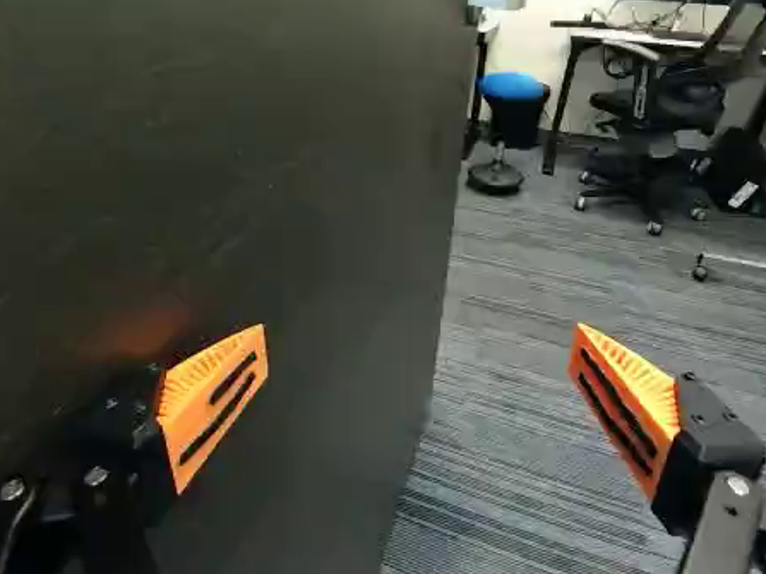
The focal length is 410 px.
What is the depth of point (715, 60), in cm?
164.1
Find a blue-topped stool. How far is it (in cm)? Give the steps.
Pixel: (516, 96)
Opposite edges: (501, 193), (515, 72)
Span in the image = sqrt((515 - 501)^2 + (193 - 72)^2) = 122 px
Physical span: about 61.3 cm
Depth = focal length * physical span / span in the image = 410 * 61.3 / 122 = 206.0 cm
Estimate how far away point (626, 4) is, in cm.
236.2
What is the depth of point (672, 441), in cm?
11.2
